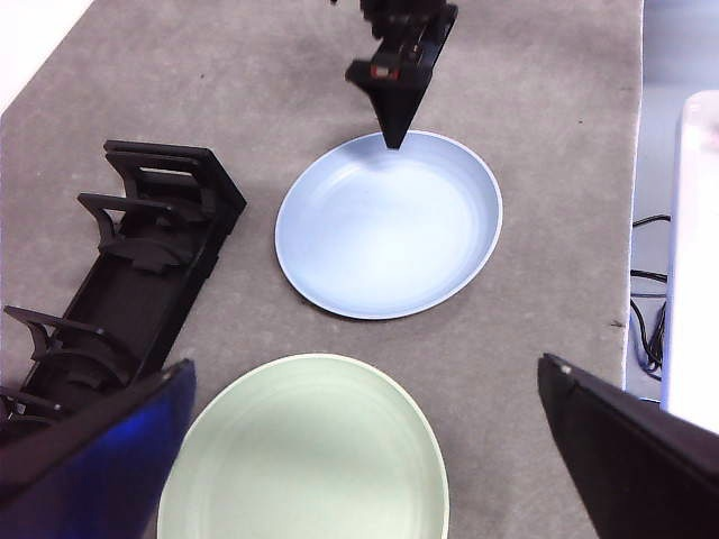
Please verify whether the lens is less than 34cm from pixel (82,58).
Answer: no
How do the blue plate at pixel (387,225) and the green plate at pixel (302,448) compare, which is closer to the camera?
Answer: green plate
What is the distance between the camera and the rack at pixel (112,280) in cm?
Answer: 49.4
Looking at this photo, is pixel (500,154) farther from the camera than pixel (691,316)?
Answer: yes
